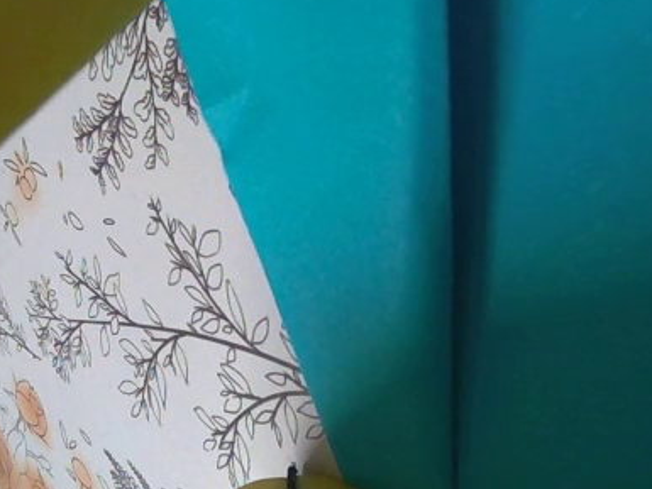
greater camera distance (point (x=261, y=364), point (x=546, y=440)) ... Point (x=261, y=364)
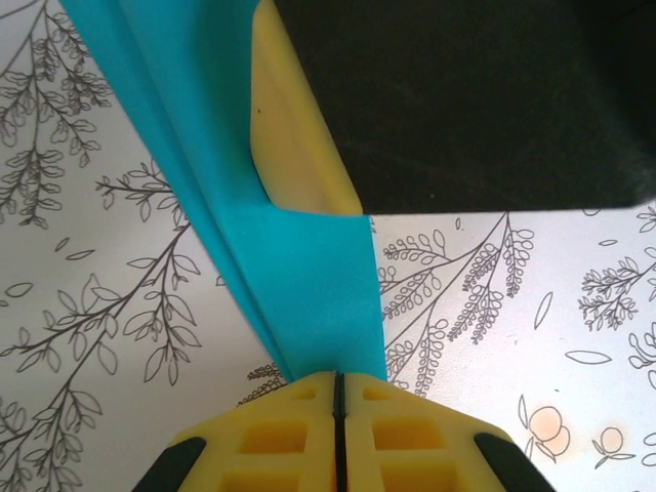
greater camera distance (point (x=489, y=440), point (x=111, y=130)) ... Point (x=111, y=130)
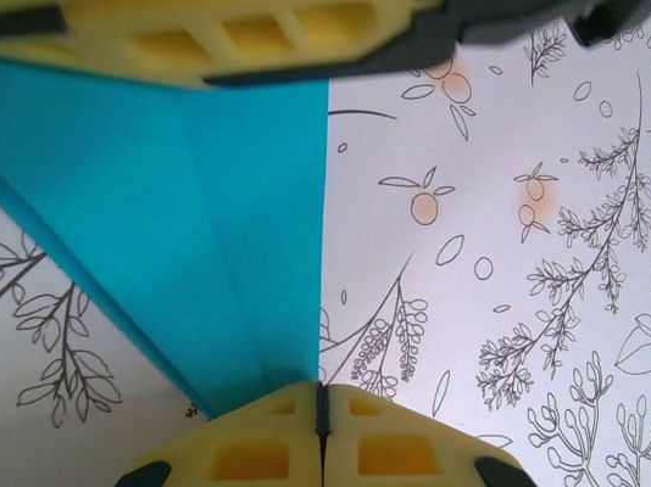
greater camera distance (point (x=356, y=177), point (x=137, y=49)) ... Point (x=356, y=177)
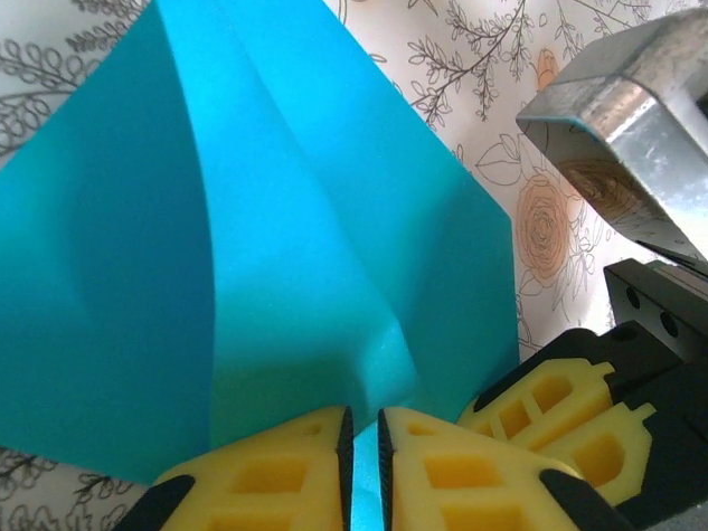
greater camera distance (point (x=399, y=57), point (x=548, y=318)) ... Point (x=548, y=318)
